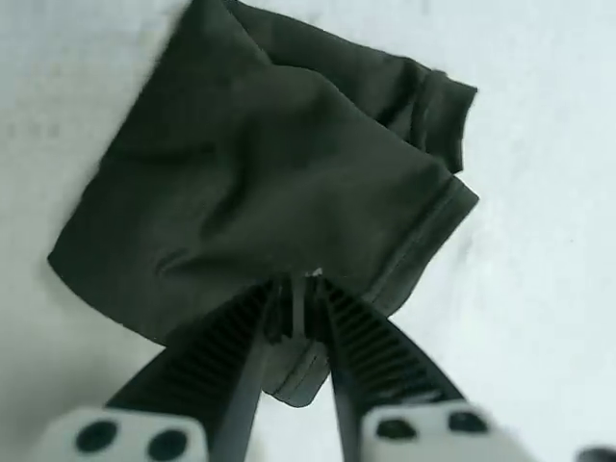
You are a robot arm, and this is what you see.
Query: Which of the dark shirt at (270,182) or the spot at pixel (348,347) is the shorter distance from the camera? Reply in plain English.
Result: It's the spot at pixel (348,347).
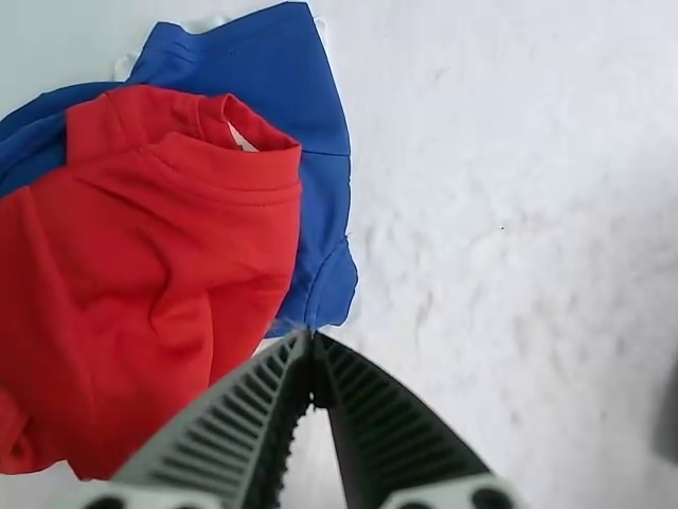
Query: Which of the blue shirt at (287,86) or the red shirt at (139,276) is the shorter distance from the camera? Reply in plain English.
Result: It's the red shirt.
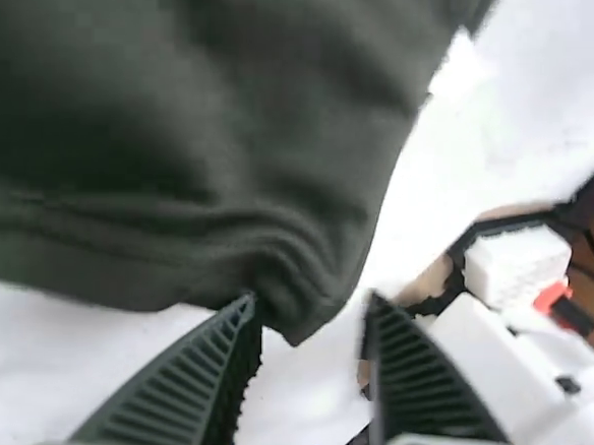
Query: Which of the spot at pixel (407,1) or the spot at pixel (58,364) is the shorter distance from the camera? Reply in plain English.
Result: It's the spot at pixel (407,1).
